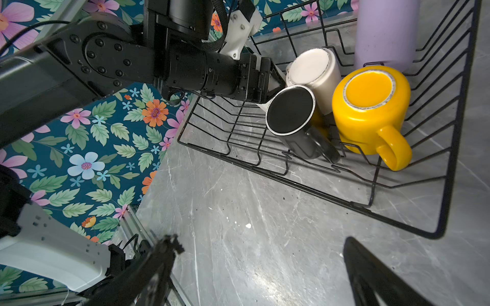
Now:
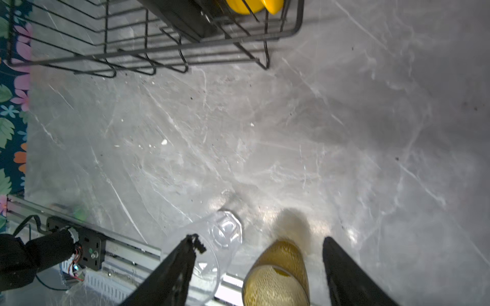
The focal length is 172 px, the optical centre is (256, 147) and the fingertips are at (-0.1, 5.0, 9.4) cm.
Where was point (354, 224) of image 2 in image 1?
out of view
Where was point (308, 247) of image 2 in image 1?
out of view
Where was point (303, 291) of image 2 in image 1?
out of view
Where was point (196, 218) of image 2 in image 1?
out of view
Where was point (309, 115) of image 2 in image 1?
[420, 283]
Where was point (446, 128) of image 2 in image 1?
out of view
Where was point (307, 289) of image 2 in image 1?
out of view
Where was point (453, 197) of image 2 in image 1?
out of view
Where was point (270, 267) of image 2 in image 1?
out of view
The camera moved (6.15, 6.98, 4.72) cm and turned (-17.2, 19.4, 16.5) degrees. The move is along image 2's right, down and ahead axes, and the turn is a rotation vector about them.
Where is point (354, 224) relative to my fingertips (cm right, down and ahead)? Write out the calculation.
In image 1: out of view, so can't triangulate
Depth ≈ 22.7 cm
Right of the camera ≈ 12.9 cm
Down from the camera ≈ 9.6 cm
Offset = (right, down, depth) − fingertips = (12.9, 9.6, 22.7) − (-0.1, 5.0, 9.4) = (13.0, 4.6, 13.3) cm
Between the fingers? no
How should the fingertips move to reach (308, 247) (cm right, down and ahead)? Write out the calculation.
In image 1: out of view, so can't triangulate
Depth ≈ 24.5 cm
Right of the camera ≈ 7.4 cm
Down from the camera ≈ 13.3 cm
Offset = (right, down, depth) − fingertips = (7.4, 13.3, 24.5) − (-0.1, 5.0, 9.4) = (7.5, 8.3, 15.1) cm
Between the fingers? no
